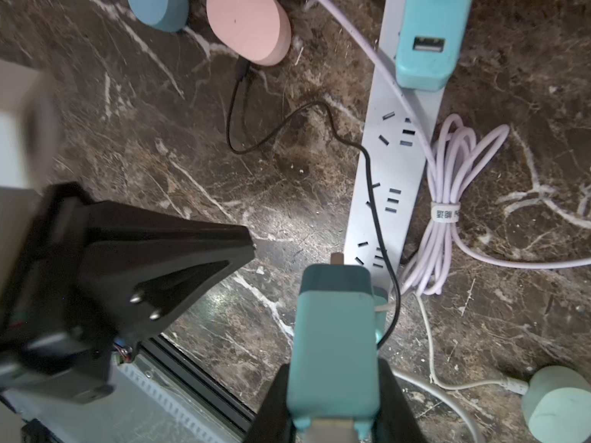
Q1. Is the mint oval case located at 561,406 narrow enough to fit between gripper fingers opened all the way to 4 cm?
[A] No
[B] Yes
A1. [A]

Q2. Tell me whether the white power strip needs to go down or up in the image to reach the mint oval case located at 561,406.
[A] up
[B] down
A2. [B]

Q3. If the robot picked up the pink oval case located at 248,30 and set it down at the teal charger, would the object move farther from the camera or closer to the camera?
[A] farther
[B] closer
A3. [B]

